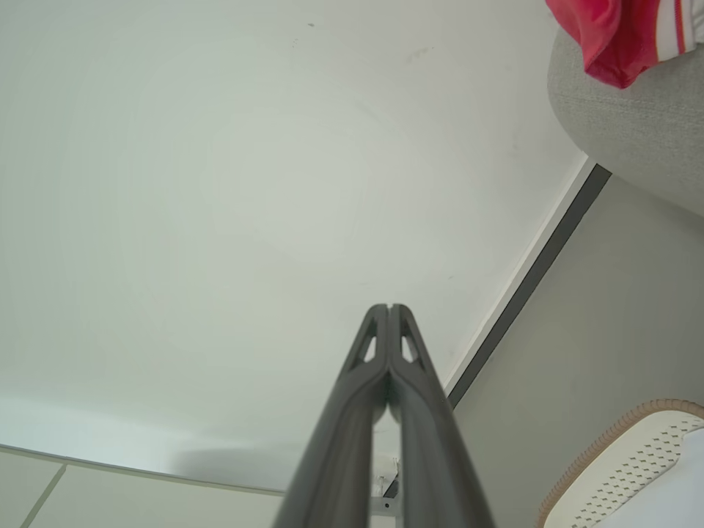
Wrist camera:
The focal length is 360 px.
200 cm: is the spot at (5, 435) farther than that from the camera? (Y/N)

N

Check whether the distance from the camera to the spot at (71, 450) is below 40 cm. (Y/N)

N

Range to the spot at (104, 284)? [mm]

approximately 771 mm

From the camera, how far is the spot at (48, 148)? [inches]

approximately 25.4 in

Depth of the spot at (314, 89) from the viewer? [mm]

approximately 595 mm

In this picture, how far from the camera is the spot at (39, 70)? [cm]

approximately 59.0 cm

